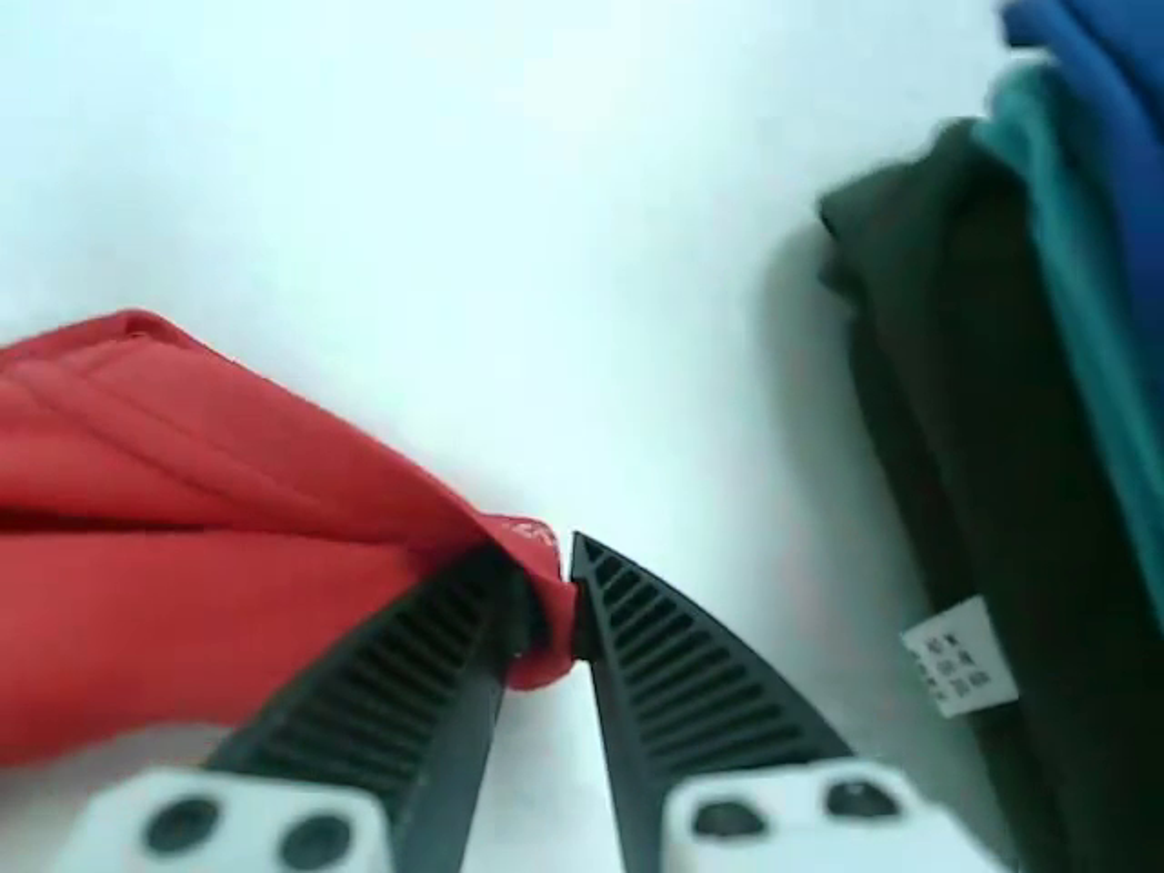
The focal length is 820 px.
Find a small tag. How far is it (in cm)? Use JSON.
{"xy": [955, 650], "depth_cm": 12.0}
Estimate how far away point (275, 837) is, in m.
0.068
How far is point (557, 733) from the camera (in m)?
0.135
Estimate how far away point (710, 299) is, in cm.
14.4
